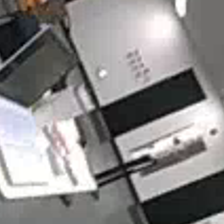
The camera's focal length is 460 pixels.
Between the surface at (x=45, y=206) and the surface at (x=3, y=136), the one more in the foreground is the surface at (x=3, y=136).
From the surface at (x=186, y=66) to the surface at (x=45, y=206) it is 5.54 metres.
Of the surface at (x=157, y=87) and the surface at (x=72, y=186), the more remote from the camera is the surface at (x=157, y=87).
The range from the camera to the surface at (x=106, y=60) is 8.74 metres.
